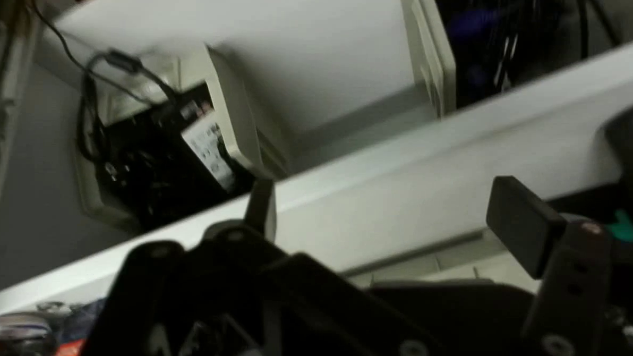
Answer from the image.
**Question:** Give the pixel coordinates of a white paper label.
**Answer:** (x=209, y=147)

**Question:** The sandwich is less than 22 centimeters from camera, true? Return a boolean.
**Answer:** No sandwich in view.

